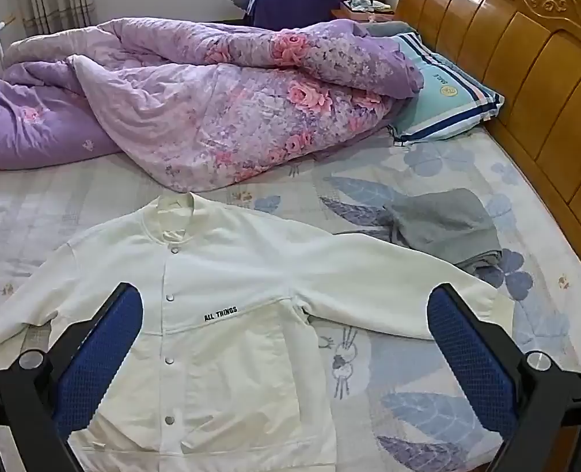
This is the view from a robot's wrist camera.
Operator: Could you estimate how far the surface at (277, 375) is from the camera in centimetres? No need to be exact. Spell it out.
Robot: fifty-seven centimetres
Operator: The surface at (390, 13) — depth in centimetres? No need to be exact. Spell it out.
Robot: one hundred eighty centimetres
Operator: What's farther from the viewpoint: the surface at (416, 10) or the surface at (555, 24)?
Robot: the surface at (416, 10)
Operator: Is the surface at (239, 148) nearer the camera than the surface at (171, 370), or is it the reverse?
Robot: the surface at (171, 370)
